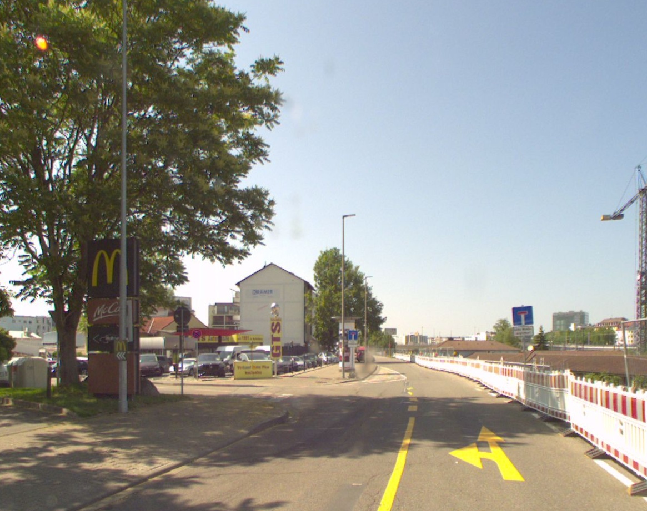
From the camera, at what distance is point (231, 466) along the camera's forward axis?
293 inches

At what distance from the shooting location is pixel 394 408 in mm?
14892

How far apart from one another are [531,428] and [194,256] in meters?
12.9

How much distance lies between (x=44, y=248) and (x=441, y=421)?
10.7m

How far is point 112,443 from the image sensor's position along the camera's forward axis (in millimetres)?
8284

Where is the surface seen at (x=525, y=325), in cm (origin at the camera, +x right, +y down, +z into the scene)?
(629, 230, 1792)

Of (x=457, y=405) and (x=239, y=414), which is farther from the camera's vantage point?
(x=457, y=405)

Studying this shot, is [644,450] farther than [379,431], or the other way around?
[379,431]

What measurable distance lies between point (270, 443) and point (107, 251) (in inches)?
302

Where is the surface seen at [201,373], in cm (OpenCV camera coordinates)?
(-805, 751, 3379)

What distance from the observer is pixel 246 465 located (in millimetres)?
7413

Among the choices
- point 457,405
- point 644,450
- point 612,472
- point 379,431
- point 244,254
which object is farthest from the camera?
point 244,254

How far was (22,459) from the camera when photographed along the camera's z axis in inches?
269

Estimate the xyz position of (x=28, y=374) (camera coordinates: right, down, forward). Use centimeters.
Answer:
(-1279, 496, 2146)

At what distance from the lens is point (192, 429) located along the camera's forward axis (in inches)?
397

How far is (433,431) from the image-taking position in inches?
414

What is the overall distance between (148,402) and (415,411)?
722 centimetres

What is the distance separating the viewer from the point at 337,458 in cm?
797

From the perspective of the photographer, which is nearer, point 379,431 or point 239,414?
point 379,431

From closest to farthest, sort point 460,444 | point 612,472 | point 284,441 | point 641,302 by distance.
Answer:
1. point 612,472
2. point 460,444
3. point 284,441
4. point 641,302

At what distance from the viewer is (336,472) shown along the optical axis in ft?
22.8

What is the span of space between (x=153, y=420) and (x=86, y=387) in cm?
551

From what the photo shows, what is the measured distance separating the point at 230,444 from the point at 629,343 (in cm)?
694
